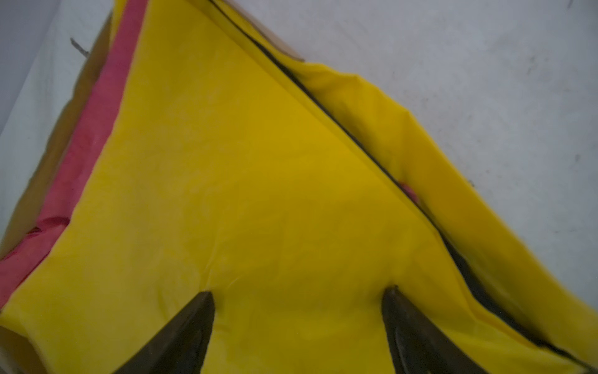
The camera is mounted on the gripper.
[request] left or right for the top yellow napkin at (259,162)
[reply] left
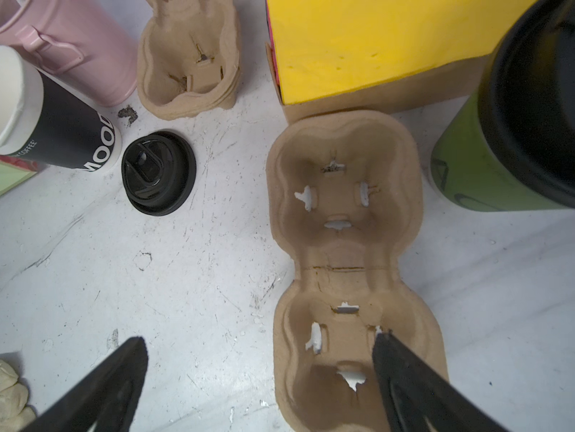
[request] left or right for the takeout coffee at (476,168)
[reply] right
